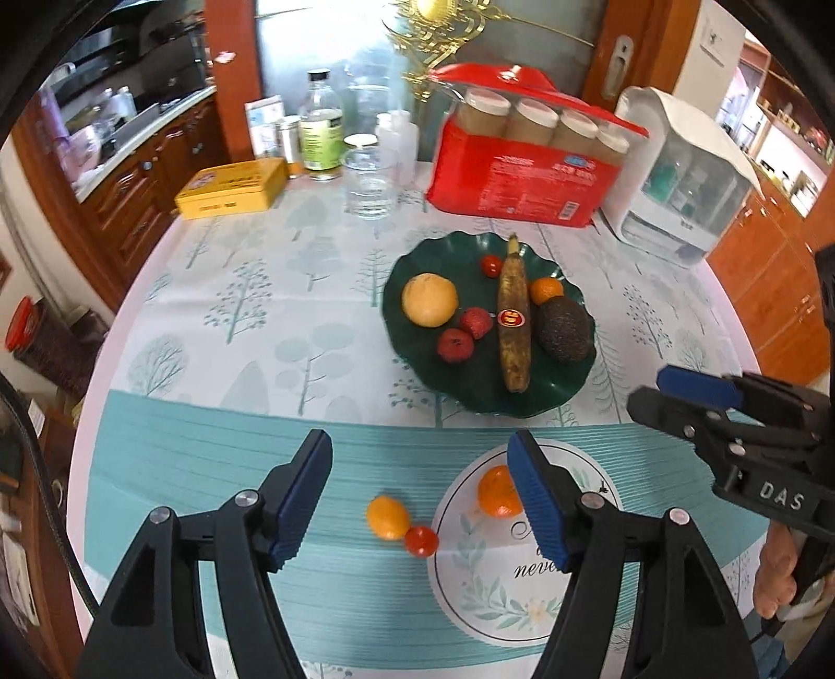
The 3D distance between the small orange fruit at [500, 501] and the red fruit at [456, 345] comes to 0.146 meters.
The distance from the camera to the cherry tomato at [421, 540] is 0.216 meters.
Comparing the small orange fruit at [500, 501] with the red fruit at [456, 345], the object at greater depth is the red fruit.
